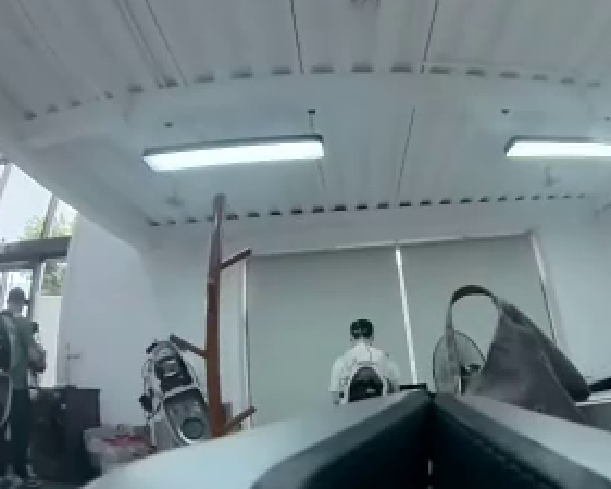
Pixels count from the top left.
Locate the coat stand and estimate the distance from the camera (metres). (x=214, y=331), 0.8 meters
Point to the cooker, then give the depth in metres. not in view
